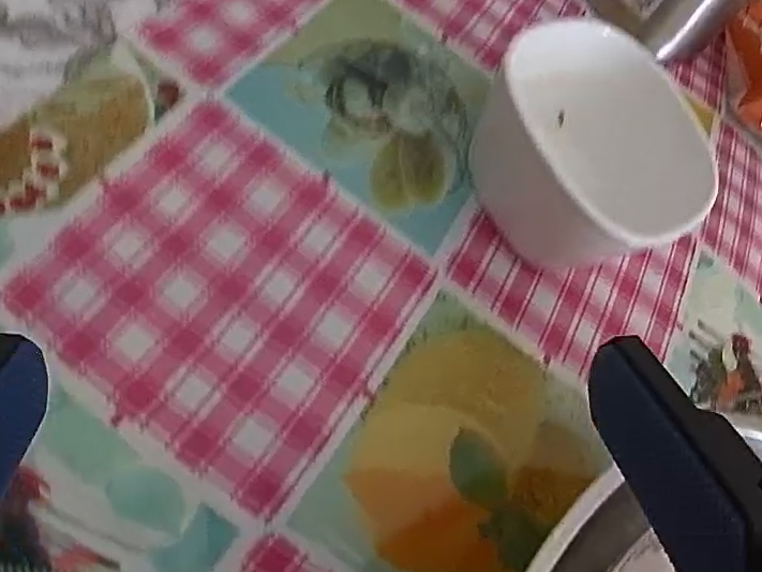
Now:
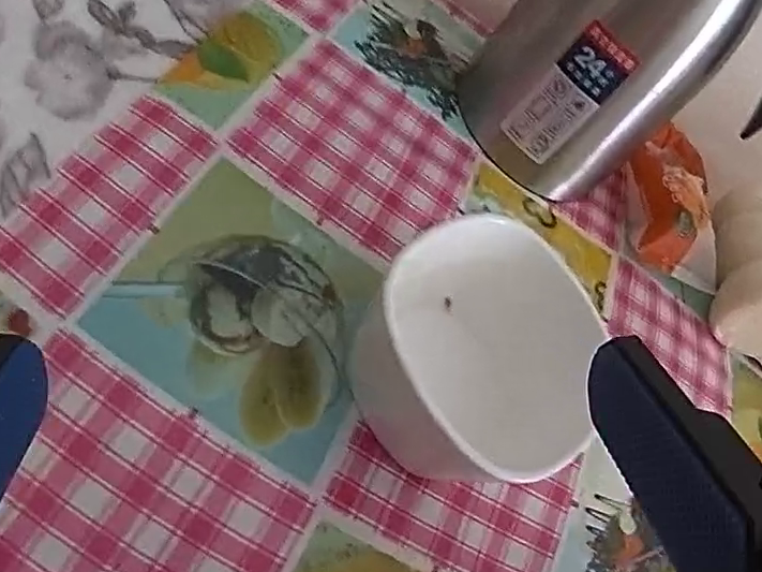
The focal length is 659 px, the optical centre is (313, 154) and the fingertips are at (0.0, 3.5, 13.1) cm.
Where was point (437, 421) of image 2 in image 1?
[556, 175]
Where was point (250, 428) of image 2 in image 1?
[378, 196]
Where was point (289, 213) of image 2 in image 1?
[417, 29]
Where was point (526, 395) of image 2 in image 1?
[641, 162]
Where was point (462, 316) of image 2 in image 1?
[573, 130]
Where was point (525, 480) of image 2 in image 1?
[643, 258]
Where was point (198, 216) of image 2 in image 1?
[335, 22]
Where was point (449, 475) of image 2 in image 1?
[562, 268]
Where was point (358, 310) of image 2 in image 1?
[478, 110]
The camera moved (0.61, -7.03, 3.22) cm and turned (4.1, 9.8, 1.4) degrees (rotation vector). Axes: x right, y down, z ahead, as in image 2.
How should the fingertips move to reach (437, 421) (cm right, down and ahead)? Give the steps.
Same point in image 1: (556, 175)
Lens distortion: too large to triangulate
Estimated depth ~ 21.0 cm
Right of the camera ~ 4.3 cm
Down from the camera ~ 9.2 cm
Offset = (right, down, depth) - fingertips = (4.3, 9.2, 21.0) - (0.0, 3.5, 13.1) = (4.3, 5.7, 7.9) cm
Is that point where the fingertips would close? no
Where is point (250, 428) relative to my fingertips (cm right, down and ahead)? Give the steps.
Same point in image 1: (378, 196)
Lens distortion: too large to triangulate
Estimated depth ~ 24.4 cm
Right of the camera ~ -2.5 cm
Down from the camera ~ 10.9 cm
Offset = (right, down, depth) - fingertips = (-2.5, 10.9, 24.4) - (0.0, 3.5, 13.1) = (-2.5, 7.4, 11.3) cm
Is that point where the fingertips would close? no
